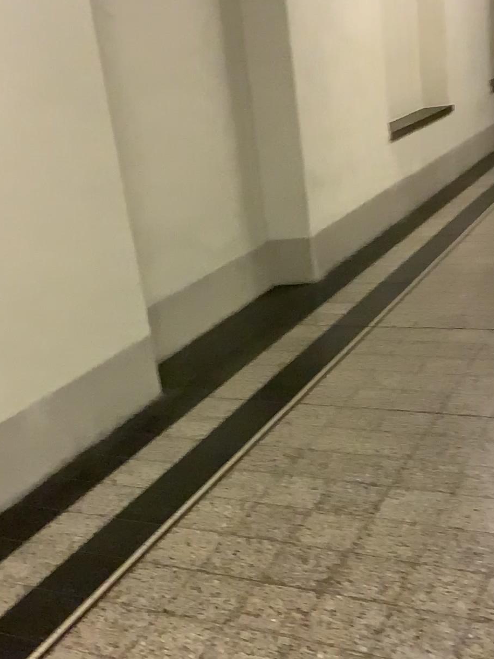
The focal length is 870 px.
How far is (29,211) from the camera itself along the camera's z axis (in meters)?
3.19

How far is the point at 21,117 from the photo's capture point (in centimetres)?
315

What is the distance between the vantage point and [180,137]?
462 cm

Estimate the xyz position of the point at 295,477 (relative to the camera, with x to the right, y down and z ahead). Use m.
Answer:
(0.17, 0.52, 3.02)

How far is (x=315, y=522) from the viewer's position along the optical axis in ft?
8.92

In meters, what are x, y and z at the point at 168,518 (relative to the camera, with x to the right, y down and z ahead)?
(-0.26, 0.62, 2.85)

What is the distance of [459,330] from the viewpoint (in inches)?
167

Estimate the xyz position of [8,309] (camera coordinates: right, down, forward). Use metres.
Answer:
(-0.84, -0.07, 3.12)

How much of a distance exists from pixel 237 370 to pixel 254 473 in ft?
3.48

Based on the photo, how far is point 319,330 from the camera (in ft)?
14.8

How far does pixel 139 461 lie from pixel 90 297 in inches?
28.0

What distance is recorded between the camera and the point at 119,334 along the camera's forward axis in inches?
147

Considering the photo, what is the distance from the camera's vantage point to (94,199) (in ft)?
11.7

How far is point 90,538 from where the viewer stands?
2.80 m

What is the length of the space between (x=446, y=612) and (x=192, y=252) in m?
2.94
